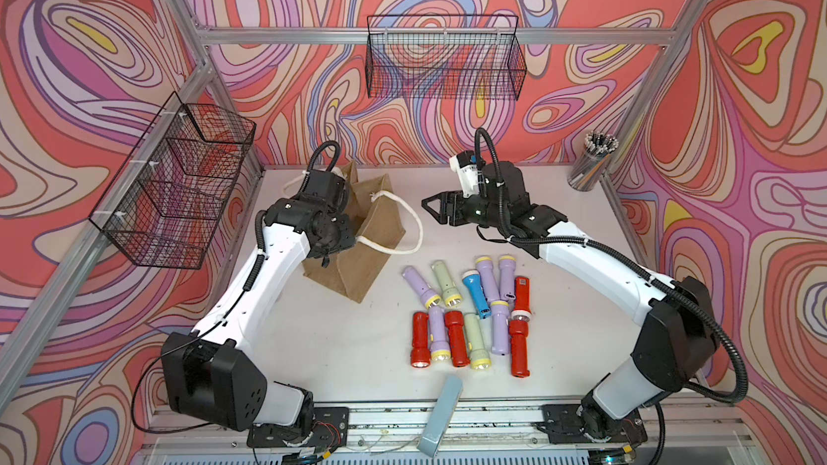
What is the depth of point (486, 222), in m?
0.686
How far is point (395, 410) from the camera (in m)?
0.782
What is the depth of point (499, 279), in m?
0.948
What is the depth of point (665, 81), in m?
0.975
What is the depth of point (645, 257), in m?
1.064
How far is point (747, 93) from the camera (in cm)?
72.7
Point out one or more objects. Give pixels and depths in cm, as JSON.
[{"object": "grey blue rectangular block", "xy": [434, 433], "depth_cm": 70.3}, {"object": "silver metal pen cup", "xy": [583, 176], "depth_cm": 112.1}]
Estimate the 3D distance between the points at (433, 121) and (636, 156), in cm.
62.7
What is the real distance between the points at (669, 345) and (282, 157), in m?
1.148
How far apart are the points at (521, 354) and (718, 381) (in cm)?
44.2
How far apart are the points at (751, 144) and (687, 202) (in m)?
0.205
